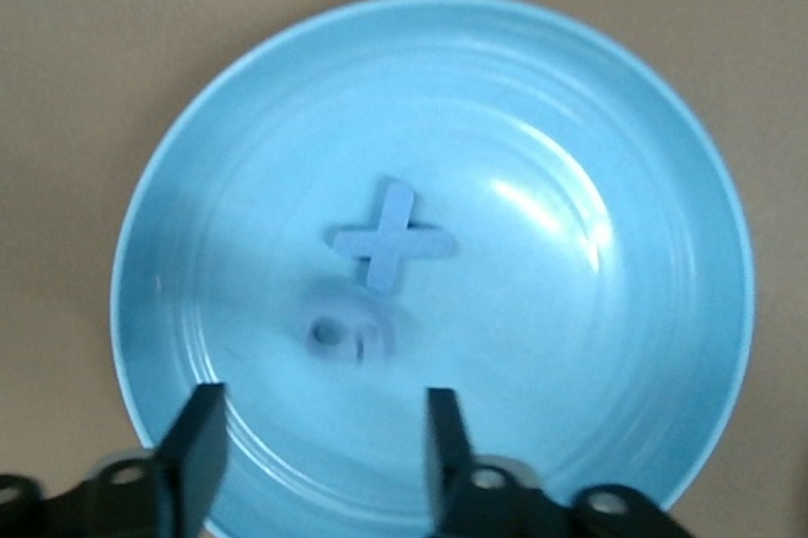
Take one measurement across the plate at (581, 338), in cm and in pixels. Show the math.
Physical span ≈ 19.3 cm
Edges: (118, 374), (734, 189)
Span in the image = √((734 - 118)² + (374 - 189)²) = 643 px
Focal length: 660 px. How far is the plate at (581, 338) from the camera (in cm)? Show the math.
Depth = focal length · physical span / span in the image = 660 · 19.3 / 643 = 19.8 cm
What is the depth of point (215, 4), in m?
0.208
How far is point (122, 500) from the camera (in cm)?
11.2
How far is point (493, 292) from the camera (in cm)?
21.8
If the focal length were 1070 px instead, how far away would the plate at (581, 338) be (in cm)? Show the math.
Depth = focal length · physical span / span in the image = 1070 · 19.3 / 643 = 32.1 cm
